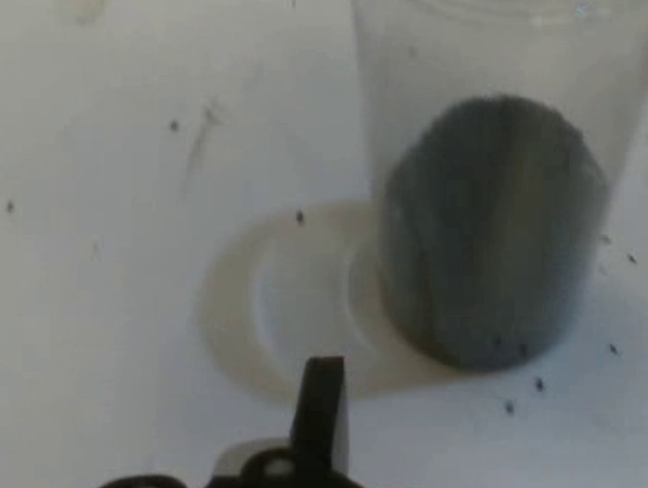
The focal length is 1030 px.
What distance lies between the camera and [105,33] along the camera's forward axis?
15.26 inches

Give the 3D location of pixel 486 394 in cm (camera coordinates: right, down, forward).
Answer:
(4.8, 4.5, 30.6)

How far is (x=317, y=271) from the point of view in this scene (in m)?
0.331

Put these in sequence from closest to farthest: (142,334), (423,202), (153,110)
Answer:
(423,202)
(142,334)
(153,110)

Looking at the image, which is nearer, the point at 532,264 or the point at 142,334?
the point at 532,264

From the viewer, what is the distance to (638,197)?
1.086ft

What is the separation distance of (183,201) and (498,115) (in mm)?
172

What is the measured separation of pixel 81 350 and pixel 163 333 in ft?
0.084

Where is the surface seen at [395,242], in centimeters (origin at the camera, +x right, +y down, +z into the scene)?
(1.9, 0.0, 26.7)

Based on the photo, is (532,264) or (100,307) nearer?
(532,264)

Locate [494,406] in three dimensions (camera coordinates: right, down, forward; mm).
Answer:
(50, 48, 304)

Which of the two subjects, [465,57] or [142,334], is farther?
[142,334]

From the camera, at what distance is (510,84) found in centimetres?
18.9

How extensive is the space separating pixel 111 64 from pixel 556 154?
0.217 metres

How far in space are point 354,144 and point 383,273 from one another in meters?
0.066

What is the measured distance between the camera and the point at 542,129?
201 mm

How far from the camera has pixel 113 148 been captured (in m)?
0.363

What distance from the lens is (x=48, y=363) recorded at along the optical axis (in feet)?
1.074

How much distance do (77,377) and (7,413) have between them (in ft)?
0.074

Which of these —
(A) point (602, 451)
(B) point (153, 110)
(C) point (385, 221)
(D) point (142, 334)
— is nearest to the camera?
(C) point (385, 221)

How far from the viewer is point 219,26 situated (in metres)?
0.384

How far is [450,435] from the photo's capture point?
30.2 cm

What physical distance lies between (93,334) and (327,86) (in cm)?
11.7
